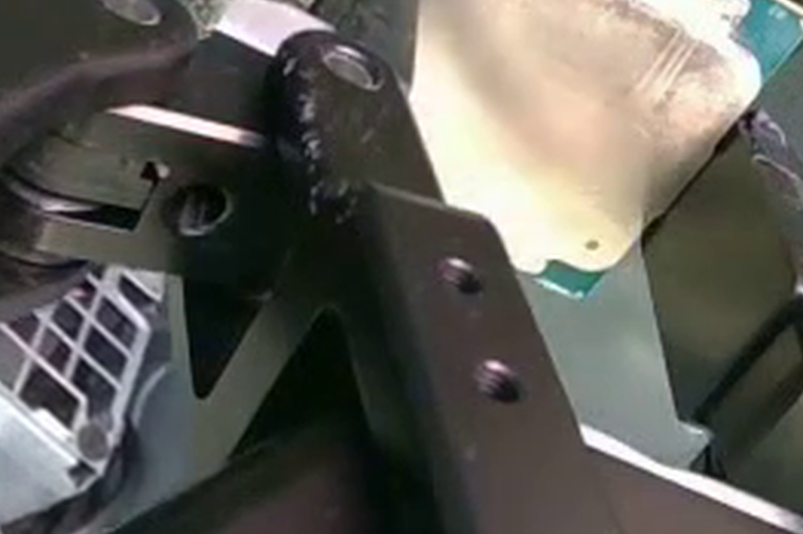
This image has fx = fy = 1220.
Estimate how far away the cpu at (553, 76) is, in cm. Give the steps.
True span ≈ 4.0 cm
Endpoints: (419, 1), (701, 160)
Apparent span = √((701 - 419)² + (160 - 1)²) = 324 px
Depth = focal length × true span / apparent span = 1220 × 4.0 / 324 = 15.1 cm
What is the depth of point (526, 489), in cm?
7.1
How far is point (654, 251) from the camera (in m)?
0.15
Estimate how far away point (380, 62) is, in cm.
11.7
